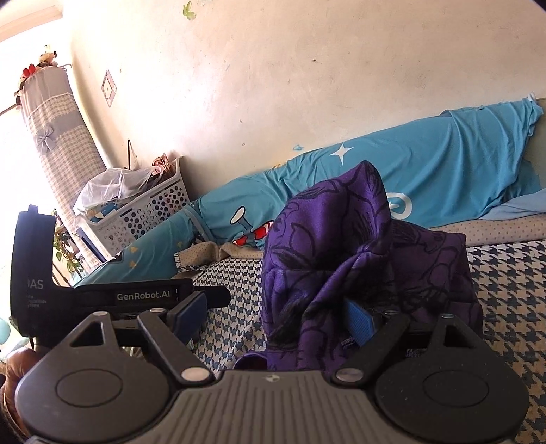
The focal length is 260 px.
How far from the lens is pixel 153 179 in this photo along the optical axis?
2.600 feet

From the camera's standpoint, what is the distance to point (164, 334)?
0.073m

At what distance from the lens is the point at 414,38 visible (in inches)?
12.48

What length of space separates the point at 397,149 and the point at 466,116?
12.8 cm

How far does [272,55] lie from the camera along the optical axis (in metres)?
0.496

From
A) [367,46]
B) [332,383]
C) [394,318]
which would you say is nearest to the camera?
[332,383]

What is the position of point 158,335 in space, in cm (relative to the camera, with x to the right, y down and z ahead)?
(-3.6, 3.5, 7.2)

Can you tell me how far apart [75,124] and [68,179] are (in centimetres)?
34.5

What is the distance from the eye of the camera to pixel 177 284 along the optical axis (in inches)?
5.90

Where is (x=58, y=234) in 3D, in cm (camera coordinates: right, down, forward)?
(-147.5, 6.0, 135.7)

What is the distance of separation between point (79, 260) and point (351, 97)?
6.012ft

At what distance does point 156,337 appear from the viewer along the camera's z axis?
0.070 m

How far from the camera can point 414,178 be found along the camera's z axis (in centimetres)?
35.8

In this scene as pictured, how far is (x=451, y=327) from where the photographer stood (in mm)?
71

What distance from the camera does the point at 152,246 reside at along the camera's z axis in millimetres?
675

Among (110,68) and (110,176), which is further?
(110,68)

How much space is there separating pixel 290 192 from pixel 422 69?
1.173ft

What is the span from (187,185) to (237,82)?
1.583 feet

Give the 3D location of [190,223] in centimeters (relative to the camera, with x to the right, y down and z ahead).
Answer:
(-24.7, 0.4, 75.8)

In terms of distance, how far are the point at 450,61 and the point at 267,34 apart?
374 mm

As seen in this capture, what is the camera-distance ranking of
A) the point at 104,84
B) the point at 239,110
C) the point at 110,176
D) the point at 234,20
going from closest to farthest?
the point at 234,20, the point at 239,110, the point at 110,176, the point at 104,84

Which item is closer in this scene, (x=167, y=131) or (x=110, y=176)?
(x=110, y=176)
